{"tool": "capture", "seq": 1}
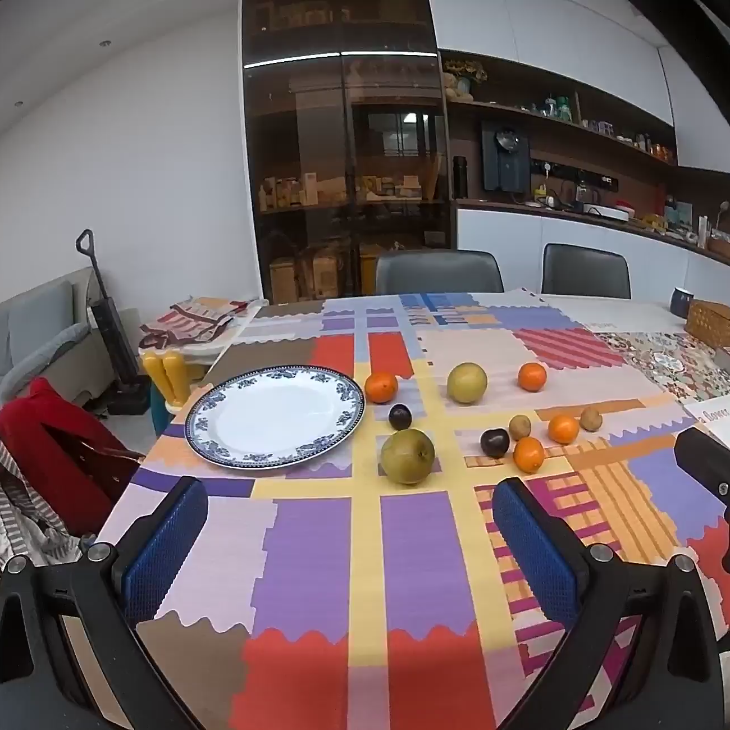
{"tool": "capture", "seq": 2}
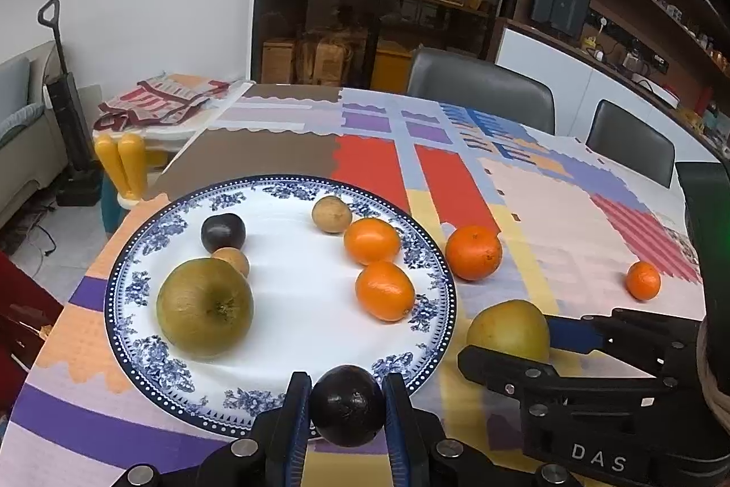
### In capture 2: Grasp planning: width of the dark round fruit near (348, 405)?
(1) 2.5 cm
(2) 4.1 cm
(1)

